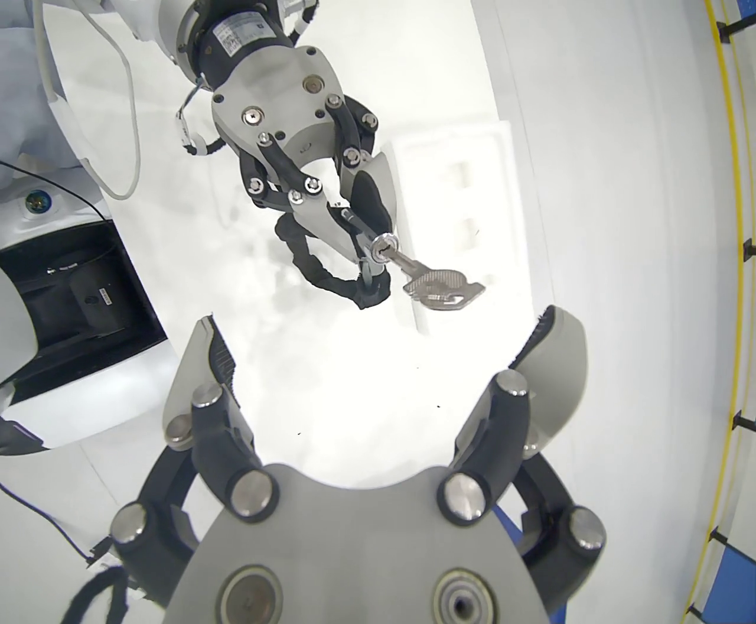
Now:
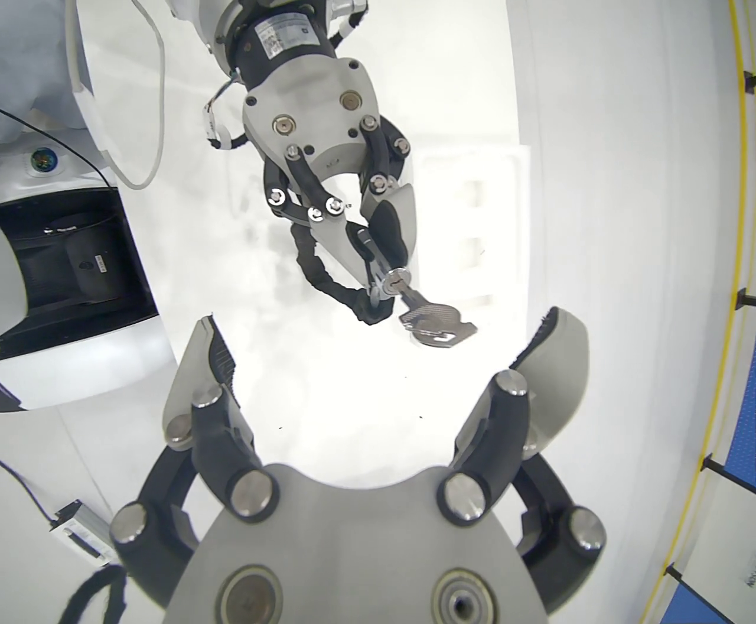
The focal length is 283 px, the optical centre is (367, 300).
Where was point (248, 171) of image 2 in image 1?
[232, 182]
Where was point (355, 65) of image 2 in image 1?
[313, 51]
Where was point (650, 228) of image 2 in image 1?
[646, 191]
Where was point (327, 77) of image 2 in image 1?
[287, 65]
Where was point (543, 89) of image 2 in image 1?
[517, 69]
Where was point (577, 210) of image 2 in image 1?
[570, 183]
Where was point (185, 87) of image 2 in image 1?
[163, 109]
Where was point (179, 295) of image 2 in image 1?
[182, 312]
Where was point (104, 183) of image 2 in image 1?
[99, 217]
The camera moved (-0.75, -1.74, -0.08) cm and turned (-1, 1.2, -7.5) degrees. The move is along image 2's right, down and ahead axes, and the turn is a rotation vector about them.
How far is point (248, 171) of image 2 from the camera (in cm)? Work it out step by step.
Match in image 1: (232, 182)
Lens distortion: small
Without the rotation = (232, 182) rotated by (1, -1.2, 7.5) degrees = (241, 158)
Disparity in y = 158 - 171 = -13 px
Pixels from centre = 158 - 300 = -142 px
Depth = (focal length * move down - pixels from centre * move ahead) / disparity = (283 * (-1.74) - (-142) * (-0.08)) / (-13) = (-492.42 - 11.36) / (-13) = -503.78 / (-13) = 38.8 cm
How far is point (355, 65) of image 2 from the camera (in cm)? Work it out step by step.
Match in image 1: (313, 51)
Lens distortion: too large to triangulate
Depth by eye ~ 15.8 cm
